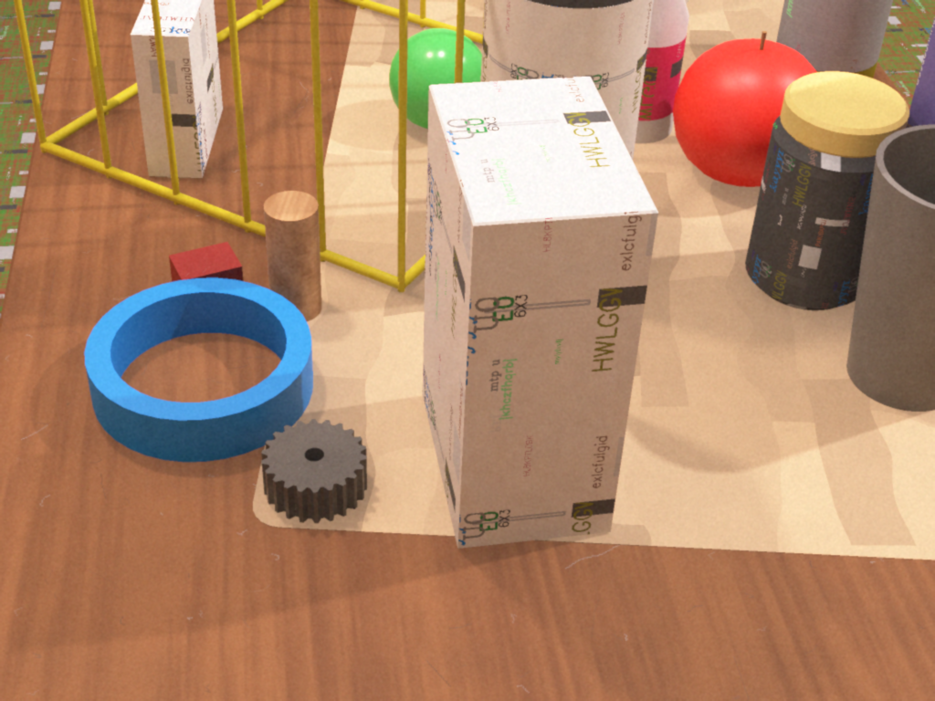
**Question:** Measure the box @ (530, 305) to the jar @ (820, 188), straight line. In metres, please. Reply in plain English.
**Answer:** I'd say 0.215 meters.

**Question:** Checking: how far is the jar @ (820, 188) from my camera right now? In metres, please. Reply in plain English.
**Answer:** 0.633 meters.

**Question:** Which one's further back, the cylinder @ (294, 250) or the box @ (530, 305)? Reply in plain English.
**Answer:** The cylinder sits farther back.

